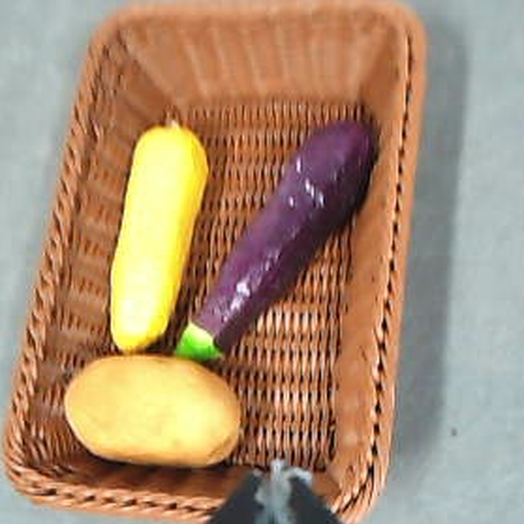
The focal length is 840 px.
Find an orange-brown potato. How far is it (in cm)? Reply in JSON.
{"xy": [151, 408], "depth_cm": 40.7}
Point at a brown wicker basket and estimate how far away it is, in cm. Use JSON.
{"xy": [361, 331], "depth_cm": 42.7}
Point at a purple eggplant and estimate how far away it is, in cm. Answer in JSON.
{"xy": [288, 233], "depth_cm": 44.8}
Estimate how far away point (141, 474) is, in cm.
43.7
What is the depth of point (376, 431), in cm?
39.6
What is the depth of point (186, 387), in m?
0.412
